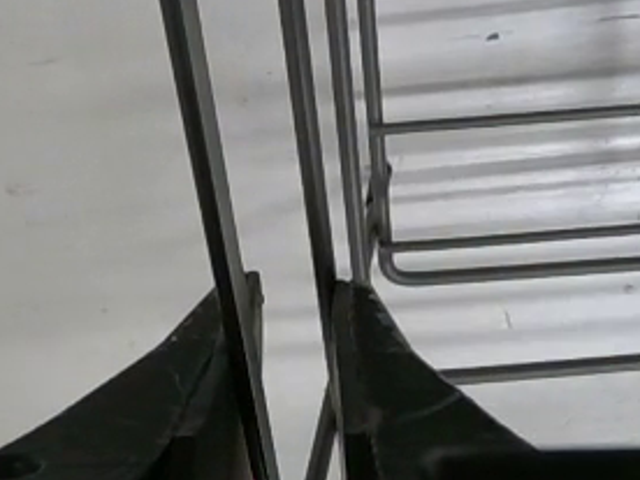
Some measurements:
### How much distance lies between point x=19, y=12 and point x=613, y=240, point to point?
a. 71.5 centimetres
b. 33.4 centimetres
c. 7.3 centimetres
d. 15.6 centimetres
d

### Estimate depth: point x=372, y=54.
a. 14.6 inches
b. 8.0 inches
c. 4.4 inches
b

